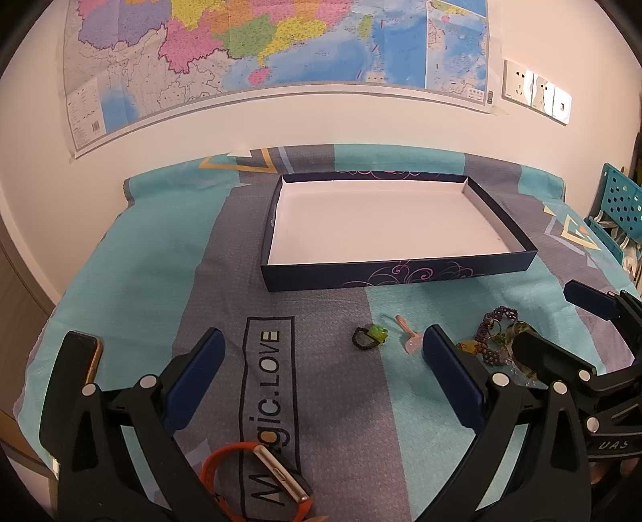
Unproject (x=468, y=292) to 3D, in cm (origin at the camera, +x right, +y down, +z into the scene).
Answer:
(14.0, 3.3, 20.7)

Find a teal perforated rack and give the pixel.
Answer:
(620, 201)

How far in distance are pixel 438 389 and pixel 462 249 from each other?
6.65 inches

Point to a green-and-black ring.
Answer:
(366, 339)

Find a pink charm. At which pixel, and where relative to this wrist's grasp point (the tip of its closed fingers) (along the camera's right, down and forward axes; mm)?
[411, 341], offset (68, 29, 43)

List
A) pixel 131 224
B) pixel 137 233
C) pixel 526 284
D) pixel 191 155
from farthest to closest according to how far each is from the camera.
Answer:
pixel 191 155, pixel 131 224, pixel 137 233, pixel 526 284

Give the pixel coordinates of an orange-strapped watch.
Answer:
(257,470)

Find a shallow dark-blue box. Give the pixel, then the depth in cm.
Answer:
(377,274), 20.7 cm

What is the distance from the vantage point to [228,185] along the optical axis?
405 mm

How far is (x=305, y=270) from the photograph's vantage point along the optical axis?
20.0 cm

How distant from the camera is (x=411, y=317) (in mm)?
193

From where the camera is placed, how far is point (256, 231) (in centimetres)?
28.3

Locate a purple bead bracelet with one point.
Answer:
(493, 317)

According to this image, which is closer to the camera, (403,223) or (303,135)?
(403,223)

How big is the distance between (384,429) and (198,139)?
1.598ft

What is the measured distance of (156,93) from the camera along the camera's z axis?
11.61 inches

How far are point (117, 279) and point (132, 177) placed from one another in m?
0.29

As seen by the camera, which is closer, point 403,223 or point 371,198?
point 403,223

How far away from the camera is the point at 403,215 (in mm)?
299

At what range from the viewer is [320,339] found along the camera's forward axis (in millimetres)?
182

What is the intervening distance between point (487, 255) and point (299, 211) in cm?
22.6

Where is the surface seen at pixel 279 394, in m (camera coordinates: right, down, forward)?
(-0.030, 0.092, 0.149)

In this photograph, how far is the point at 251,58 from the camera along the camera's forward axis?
11.27 inches
